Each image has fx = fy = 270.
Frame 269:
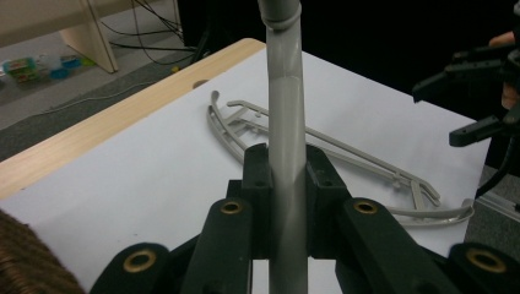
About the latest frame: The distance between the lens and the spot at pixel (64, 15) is 51 inches.
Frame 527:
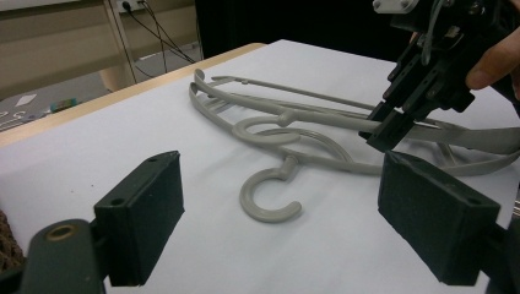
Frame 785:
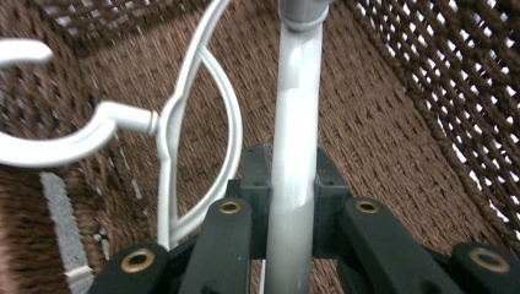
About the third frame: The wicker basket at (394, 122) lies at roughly 9 inches from the camera.
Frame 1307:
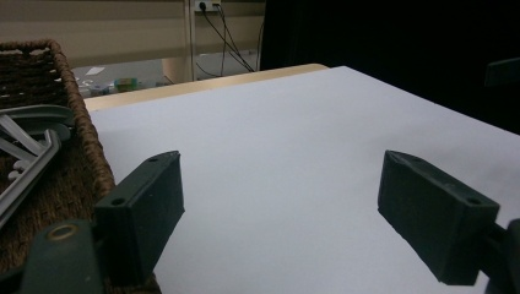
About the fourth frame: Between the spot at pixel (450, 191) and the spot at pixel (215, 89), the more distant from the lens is the spot at pixel (215, 89).
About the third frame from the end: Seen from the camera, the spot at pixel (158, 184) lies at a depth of 3 inches.
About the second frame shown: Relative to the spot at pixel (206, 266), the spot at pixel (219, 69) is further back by 13 inches.
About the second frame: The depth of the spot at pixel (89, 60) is 56 inches.
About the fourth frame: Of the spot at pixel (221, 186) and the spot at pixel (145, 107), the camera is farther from the spot at pixel (145, 107).
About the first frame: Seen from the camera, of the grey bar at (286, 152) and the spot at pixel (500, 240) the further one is the spot at pixel (500, 240).
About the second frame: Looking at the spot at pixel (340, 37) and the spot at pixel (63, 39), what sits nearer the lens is the spot at pixel (340, 37).
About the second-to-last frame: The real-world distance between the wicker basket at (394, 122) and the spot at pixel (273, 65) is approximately 5 inches.
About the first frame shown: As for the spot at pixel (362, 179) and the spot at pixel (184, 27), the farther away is the spot at pixel (184, 27).
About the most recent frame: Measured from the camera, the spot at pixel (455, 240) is 3 inches away.
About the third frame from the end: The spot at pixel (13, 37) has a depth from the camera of 46 inches.
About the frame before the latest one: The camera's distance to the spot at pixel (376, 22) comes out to 9 inches.
